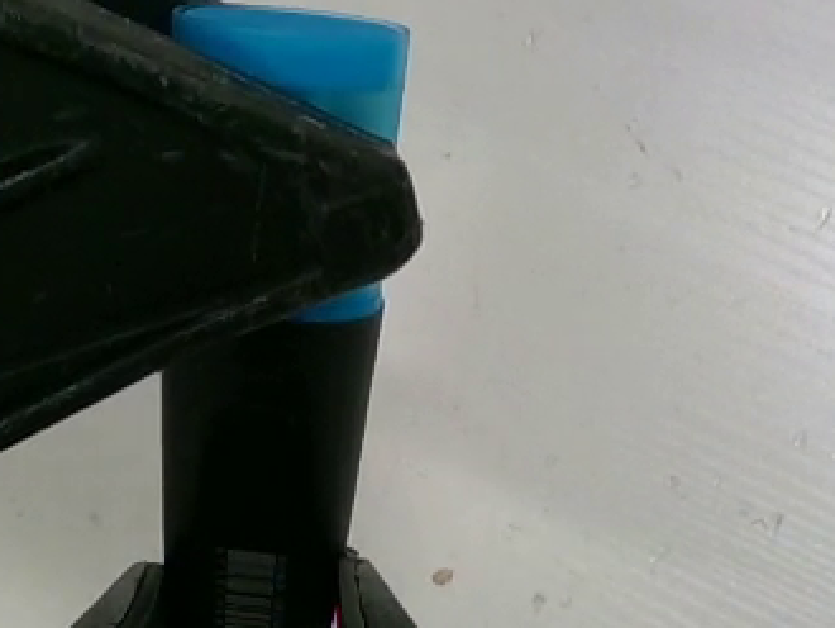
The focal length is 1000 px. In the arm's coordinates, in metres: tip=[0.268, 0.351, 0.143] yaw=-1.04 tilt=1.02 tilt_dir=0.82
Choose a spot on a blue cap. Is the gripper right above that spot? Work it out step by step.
Blue cap: pixel (340, 64)
Where the gripper would land: (255, 582)
Error right in the picture: about 0.031 m
Error up in the picture: about 0.056 m
Picture right, in the arm's axes = (cos(yaw), sin(yaw)) = (cos(-1.04), sin(-1.04)) = (0.506, -0.862)
Picture up, in the arm's axes = (-sin(yaw), cos(yaw)) = (0.862, 0.506)
Move = error right * picture right + error up * picture up = 0.031 * (0.506, -0.862) + 0.056 * (0.862, 0.506) = (0.064, 0.002) m
New position = tip + move = (0.268, 0.351) + (0.064, 0.002) = (0.332, 0.353) m
Length of the move = sqrt(0.064^2 + 0.002^2) = 0.064 m
Lined up (within 0.02 m)? 0.064 >= 0.02, so no
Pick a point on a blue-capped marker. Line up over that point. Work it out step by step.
Blue-capped marker: pixel (261, 408)
Where the gripper would land: (255, 582)
Error right in the picture: about 0.010 m
Error up in the picture: about 0.023 m
Picture right, in the arm's axes = (cos(yaw), sin(yaw)) = (cos(-1.04), sin(-1.04)) = (0.506, -0.862)
Picture up, in the arm's axes = (-sin(yaw), cos(yaw)) = (0.862, 0.506)
Move = error right * picture right + error up * picture up = 0.010 * (0.506, -0.862) + 0.023 * (0.862, 0.506) = (0.025, 0.003) m
New position = tip + move = (0.268, 0.351) + (0.025, 0.003) = (0.293, 0.354) m
Length of the move = sqrt(0.025^2 + 0.003^2) = 0.025 m
Lined up before moving (within 0.02 m)? 0.025 >= 0.02, so no
